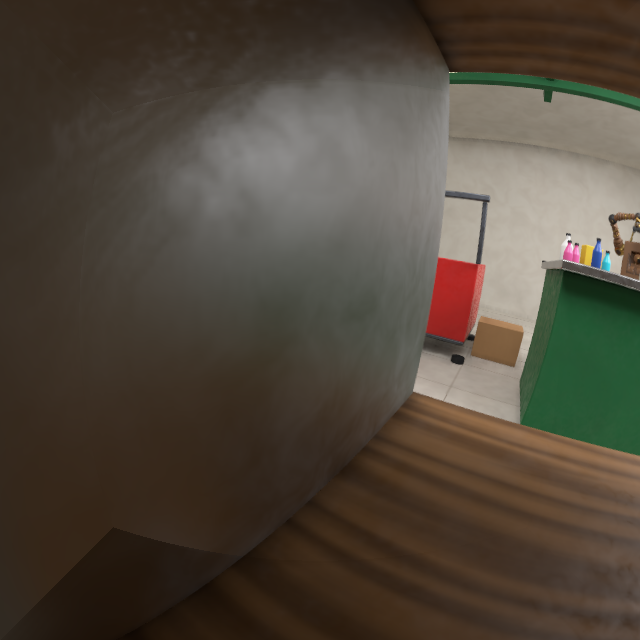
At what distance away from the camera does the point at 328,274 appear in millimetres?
199

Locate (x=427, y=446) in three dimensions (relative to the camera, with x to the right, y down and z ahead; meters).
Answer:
(0.139, 0.164, 0.358)

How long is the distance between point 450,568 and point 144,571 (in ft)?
0.754

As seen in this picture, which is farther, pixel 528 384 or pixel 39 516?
pixel 528 384

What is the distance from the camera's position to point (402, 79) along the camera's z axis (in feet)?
0.748

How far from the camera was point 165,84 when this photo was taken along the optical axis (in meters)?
0.079

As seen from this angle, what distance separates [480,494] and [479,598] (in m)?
0.134

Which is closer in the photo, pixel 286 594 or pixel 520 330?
pixel 286 594

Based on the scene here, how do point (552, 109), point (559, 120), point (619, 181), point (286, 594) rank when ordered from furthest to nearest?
point (619, 181), point (559, 120), point (552, 109), point (286, 594)

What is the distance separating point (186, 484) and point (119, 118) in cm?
16.5

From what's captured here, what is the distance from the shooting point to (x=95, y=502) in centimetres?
8.9

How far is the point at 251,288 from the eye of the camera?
14.6 cm

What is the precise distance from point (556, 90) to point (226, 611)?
4.342m

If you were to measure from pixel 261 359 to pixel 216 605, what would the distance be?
18.6cm

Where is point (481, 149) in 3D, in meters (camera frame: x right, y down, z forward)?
(3.187, -3.365, 4.817)

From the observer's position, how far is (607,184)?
348.3cm

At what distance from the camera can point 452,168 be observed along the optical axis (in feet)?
17.220

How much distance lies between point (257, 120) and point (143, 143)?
0.058 m

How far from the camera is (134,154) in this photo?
0.081 metres

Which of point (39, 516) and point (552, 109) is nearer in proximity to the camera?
point (39, 516)

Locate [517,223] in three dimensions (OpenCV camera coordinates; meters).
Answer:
(3.721, -1.818, 4.750)

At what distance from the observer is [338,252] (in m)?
0.203

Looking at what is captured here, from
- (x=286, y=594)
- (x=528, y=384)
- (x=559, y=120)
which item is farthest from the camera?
(x=559, y=120)
